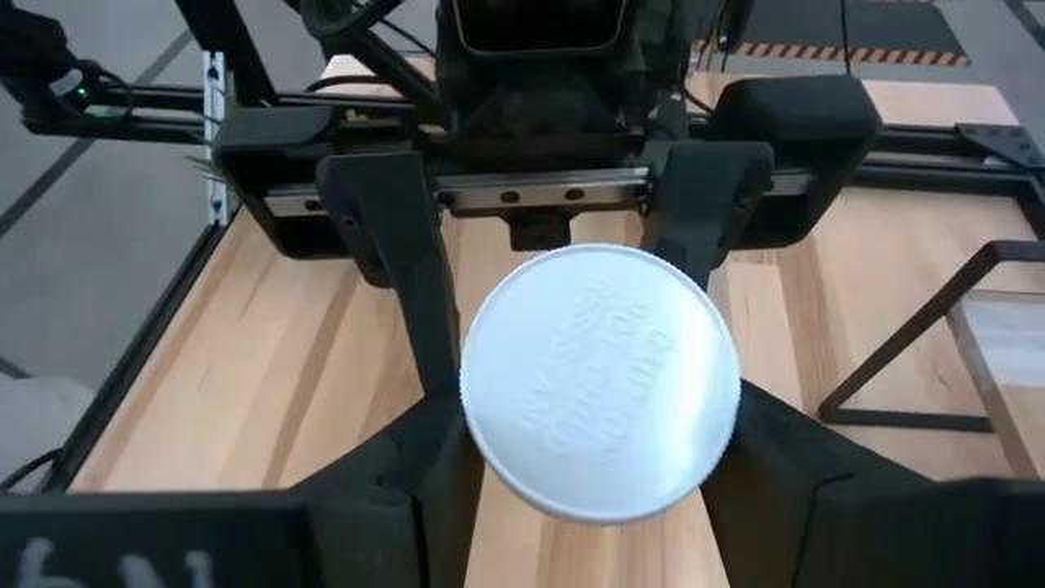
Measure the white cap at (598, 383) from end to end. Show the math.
Physical size ~ 4.3 cm
Edge pixels: (461, 383), (738, 383)
Apparent size = 738 - 461 = 277 px
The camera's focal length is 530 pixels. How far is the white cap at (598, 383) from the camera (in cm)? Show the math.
Distance from the camera = focal length * physical size / apparent size = 530 * 4.3 / 277 = 8.2 cm
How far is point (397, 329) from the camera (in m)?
0.422
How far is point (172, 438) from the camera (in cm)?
37.2
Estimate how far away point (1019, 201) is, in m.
0.483
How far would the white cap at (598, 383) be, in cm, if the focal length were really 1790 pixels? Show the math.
Distance from the camera = focal length * physical size / apparent size = 1790 * 4.3 / 277 = 27.8 cm
